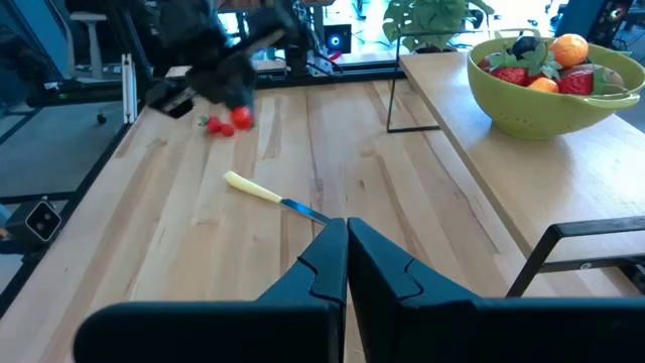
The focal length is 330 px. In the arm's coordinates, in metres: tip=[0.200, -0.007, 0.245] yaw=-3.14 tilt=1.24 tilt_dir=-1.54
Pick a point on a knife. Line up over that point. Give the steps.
Knife: pixel (240, 183)
Going straight down, the gripper lands: below the image
Error right in the image ≈ -0.158 m
Error up in the image ≈ 0.319 m
Image right, in the arm's axes = (cos(yaw), sin(yaw)) = (cos(-3.14), sin(-3.14)) = (-1.000, -0.002)
Image up, in the arm's axes = (-sin(yaw), cos(yaw)) = (0.002, -1.000)
Move = error right * image right + error up * image up = -0.158 * (-1.000, -0.002) + 0.319 * (0.002, -1.000) = (0.159, -0.319) m
Goal = tip + move = (0.200, -0.007) + (0.159, -0.319) = (0.359, -0.326) m
Length of the move = sqrt(0.159^2 + (-0.319)^2) = 0.356 m
Lined up before the move (within 0.02 m)? 0.356 >= 0.02, so no
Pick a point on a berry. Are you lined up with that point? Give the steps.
Berry: pixel (511, 75)
Going straight down, the gripper lands: below the image
Error right in the image ≈ 0.160 m
Error up in the image ≈ 0.220 m
Image right, in the arm's axes = (cos(yaw), sin(yaw)) = (cos(-3.14), sin(-3.14)) = (-1.000, -0.002)
Image up, in the arm's axes = (-sin(yaw), cos(yaw)) = (0.002, -1.000)
Move = error right * image right + error up * image up = 0.160 * (-1.000, -0.002) + 0.220 * (0.002, -1.000) = (-0.160, -0.220) m
Goal = tip + move = (0.200, -0.007) + (-0.160, -0.220) = (0.040, -0.227) m
Length of the move = sqrt((-0.160)^2 + (-0.220)^2) = 0.272 m
Lined up (within 0.02 m)? 0.272 >= 0.02, so no
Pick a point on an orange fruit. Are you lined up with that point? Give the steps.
Orange fruit: pixel (569, 46)
Going straight down, the gripper lands: below the image
Error right in the image ≈ 0.209 m
Error up in the image ≈ 0.229 m
Image right, in the arm's axes = (cos(yaw), sin(yaw)) = (cos(-3.14), sin(-3.14)) = (-1.000, -0.002)
Image up, in the arm's axes = (-sin(yaw), cos(yaw)) = (0.002, -1.000)
Move = error right * image right + error up * image up = 0.209 * (-1.000, -0.002) + 0.229 * (0.002, -1.000) = (-0.209, -0.229) m
Goal = tip + move = (0.200, -0.007) + (-0.209, -0.229) = (-0.009, -0.236) m
Length of the move = sqrt((-0.209)^2 + (-0.229)^2) = 0.310 m
Lined up (within 0.02 m)? 0.310 >= 0.02, so no
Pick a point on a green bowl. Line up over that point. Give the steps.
Green bowl: pixel (536, 115)
Going straight down, the gripper lands: below the image
Error right in the image ≈ 0.174 m
Error up in the image ≈ 0.187 m
Image right, in the arm's axes = (cos(yaw), sin(yaw)) = (cos(-3.14), sin(-3.14)) = (-1.000, -0.002)
Image up, in the arm's axes = (-sin(yaw), cos(yaw)) = (0.002, -1.000)
Move = error right * image right + error up * image up = 0.174 * (-1.000, -0.002) + 0.187 * (0.002, -1.000) = (-0.174, -0.187) m
Goal = tip + move = (0.200, -0.007) + (-0.174, -0.187) = (0.026, -0.194) m
Length of the move = sqrt((-0.174)^2 + (-0.187)^2) = 0.255 m
Lined up before the move (within 0.02 m)? 0.255 >= 0.02, so no
